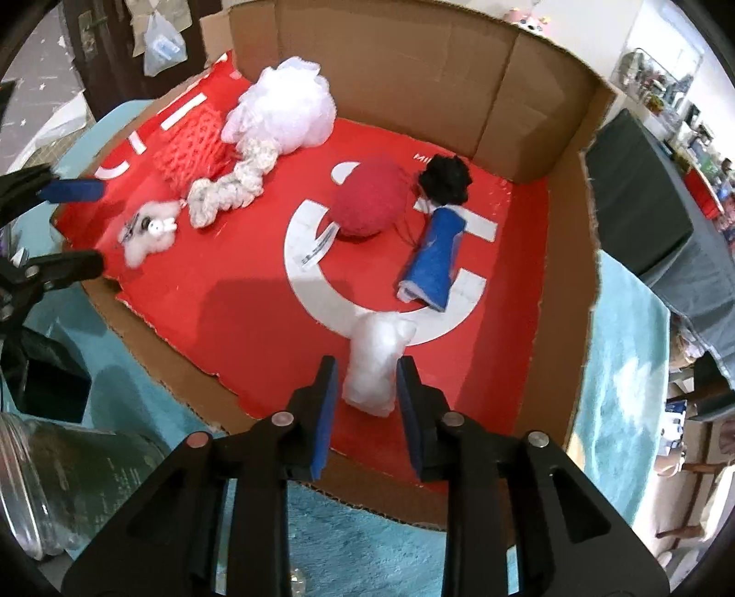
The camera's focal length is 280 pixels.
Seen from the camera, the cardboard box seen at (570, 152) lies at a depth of 0.155 metres.
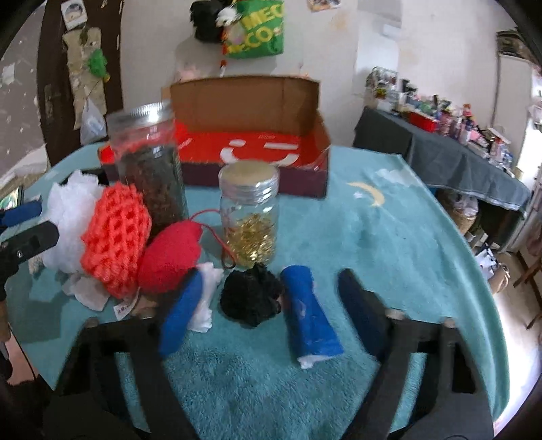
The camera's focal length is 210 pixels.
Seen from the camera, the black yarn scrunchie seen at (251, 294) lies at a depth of 0.119 metres.
